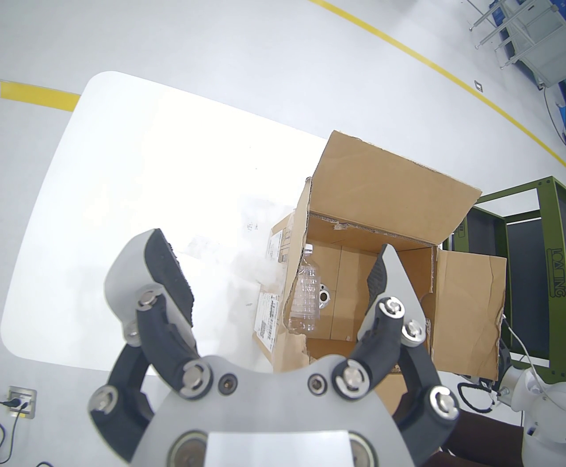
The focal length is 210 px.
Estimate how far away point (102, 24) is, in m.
1.014
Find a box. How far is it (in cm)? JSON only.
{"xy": [364, 198], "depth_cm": 33.1}
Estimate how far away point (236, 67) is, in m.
1.208
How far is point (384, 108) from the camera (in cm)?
151.2
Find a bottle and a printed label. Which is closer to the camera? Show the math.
Bottle: pixel (305, 307), depth ≈ 41.8 cm
Printed label: pixel (268, 304), depth ≈ 36.9 cm
Depths: 36.9 < 41.8
Answer: printed label
